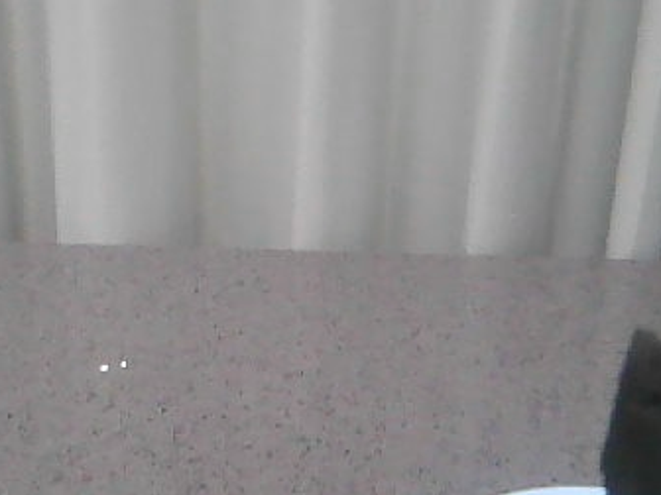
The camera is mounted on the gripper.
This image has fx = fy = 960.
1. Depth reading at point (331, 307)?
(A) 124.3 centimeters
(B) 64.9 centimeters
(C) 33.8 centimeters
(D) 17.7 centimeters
(B)
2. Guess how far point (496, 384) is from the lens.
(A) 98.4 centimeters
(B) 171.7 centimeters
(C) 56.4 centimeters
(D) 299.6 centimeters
(C)
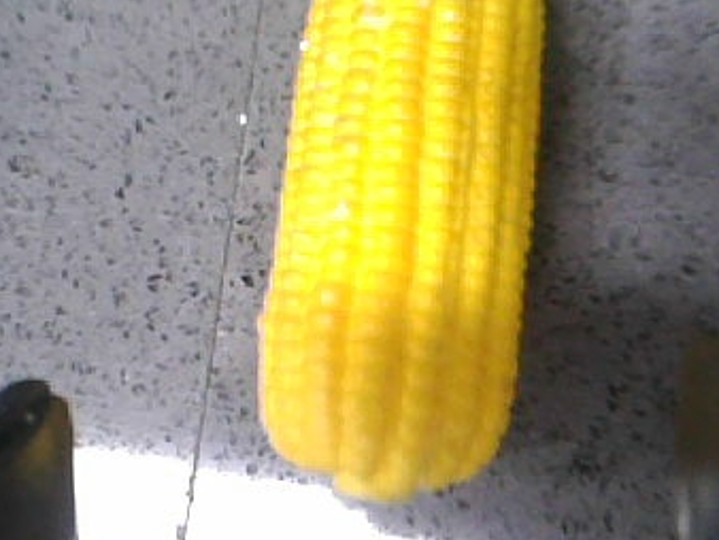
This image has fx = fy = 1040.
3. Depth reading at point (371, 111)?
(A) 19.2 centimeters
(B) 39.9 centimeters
(A)
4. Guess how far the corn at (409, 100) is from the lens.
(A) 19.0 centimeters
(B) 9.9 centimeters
(A)
